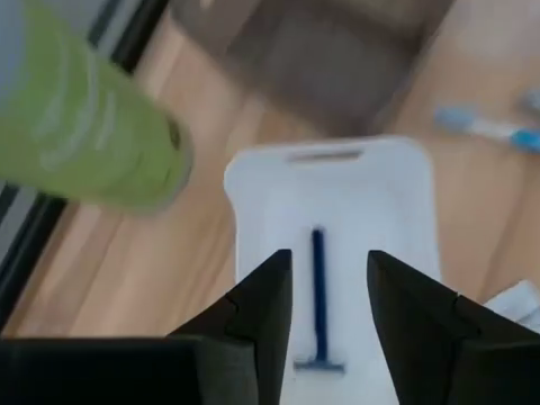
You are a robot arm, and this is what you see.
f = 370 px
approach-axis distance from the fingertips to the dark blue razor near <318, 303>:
15 cm
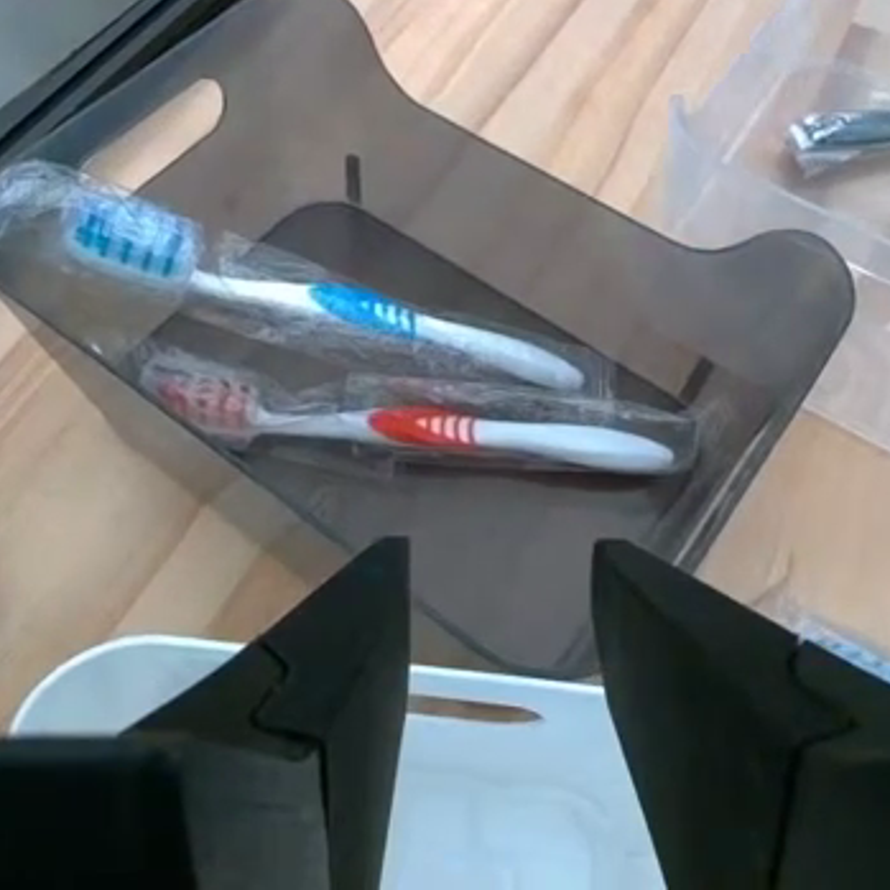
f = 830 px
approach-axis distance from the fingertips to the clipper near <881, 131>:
25 cm
